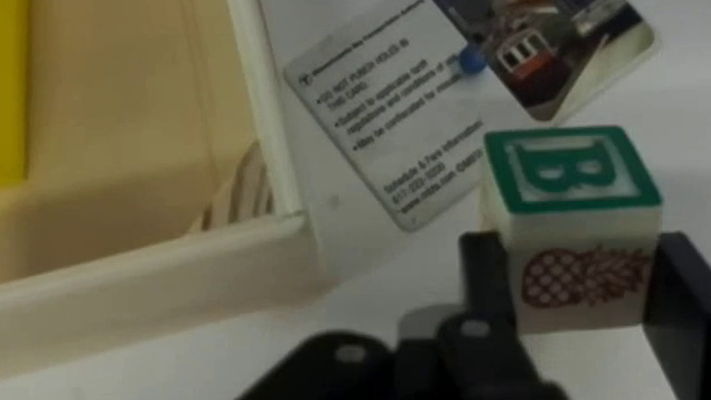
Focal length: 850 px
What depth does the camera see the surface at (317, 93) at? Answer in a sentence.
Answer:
I'd say 218 millimeters.
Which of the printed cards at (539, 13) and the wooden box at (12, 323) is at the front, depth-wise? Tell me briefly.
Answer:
The wooden box.
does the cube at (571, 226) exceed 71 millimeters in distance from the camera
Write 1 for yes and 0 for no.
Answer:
1
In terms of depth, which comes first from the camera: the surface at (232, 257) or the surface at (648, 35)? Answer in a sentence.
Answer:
The surface at (232, 257) is the nearer one.
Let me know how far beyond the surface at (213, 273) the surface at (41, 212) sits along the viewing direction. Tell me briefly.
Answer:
Approximately 56 millimeters.
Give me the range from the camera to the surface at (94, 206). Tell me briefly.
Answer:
Roughly 214 millimeters from the viewpoint.
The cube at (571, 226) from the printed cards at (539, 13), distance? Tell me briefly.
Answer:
About 88 millimeters apart.
